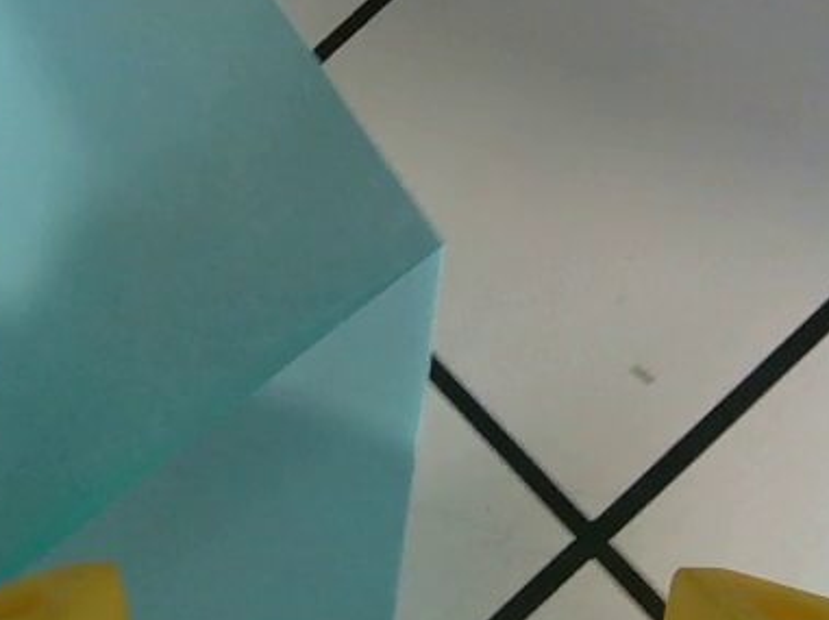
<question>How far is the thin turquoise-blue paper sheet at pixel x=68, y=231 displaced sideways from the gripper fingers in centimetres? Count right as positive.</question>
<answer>-4.2</answer>
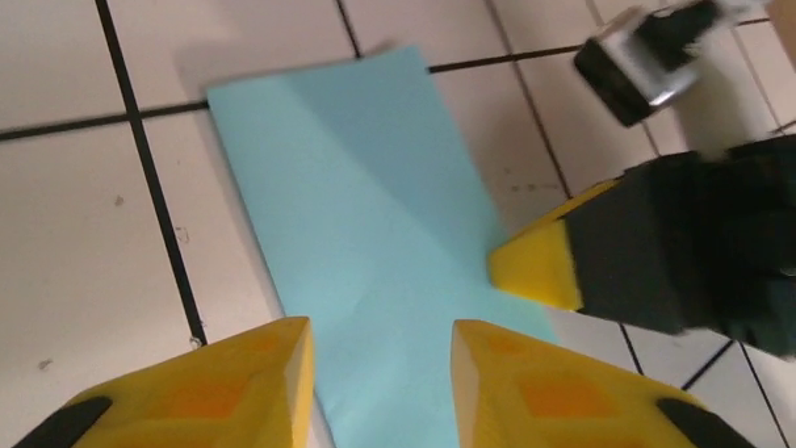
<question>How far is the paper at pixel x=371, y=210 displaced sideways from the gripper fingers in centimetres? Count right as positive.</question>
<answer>-0.3</answer>
